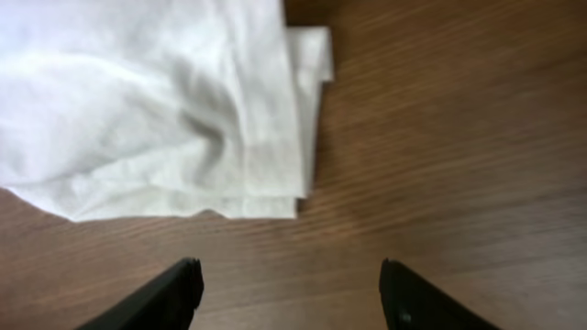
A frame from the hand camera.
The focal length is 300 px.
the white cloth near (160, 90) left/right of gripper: left
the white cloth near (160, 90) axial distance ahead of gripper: 8.2 cm
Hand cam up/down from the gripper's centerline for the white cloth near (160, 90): up
